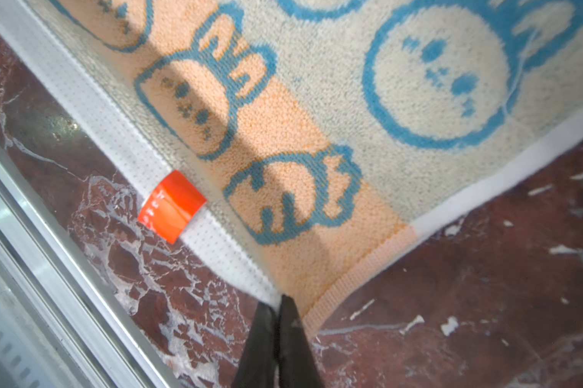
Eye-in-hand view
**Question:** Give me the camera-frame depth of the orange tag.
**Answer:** approximately 90 mm

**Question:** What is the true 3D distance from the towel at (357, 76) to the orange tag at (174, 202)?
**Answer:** approximately 79 mm

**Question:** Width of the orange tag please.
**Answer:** approximately 20 mm

